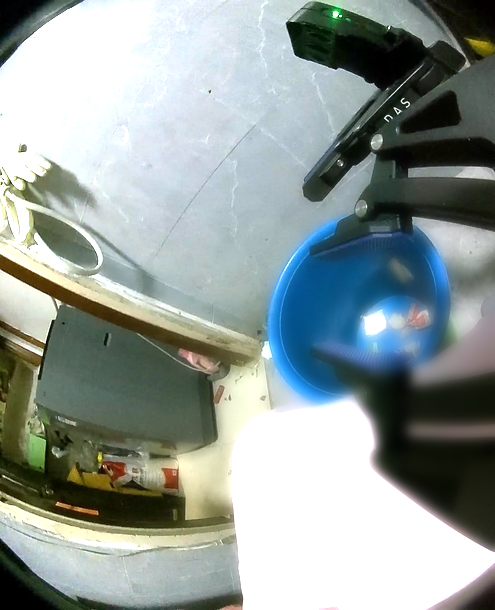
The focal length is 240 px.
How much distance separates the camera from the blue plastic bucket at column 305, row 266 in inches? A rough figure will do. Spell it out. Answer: fifteen inches
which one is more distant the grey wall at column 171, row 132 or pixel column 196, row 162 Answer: pixel column 196, row 162
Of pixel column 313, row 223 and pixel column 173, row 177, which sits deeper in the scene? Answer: pixel column 313, row 223
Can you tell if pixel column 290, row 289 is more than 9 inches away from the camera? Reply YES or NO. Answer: YES
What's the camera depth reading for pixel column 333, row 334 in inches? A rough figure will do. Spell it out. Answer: eighteen inches
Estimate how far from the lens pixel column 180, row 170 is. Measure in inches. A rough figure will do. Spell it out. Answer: twenty inches
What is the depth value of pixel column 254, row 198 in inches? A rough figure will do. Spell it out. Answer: twenty-four inches
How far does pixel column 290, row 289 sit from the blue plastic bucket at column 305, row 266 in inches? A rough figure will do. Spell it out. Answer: two inches
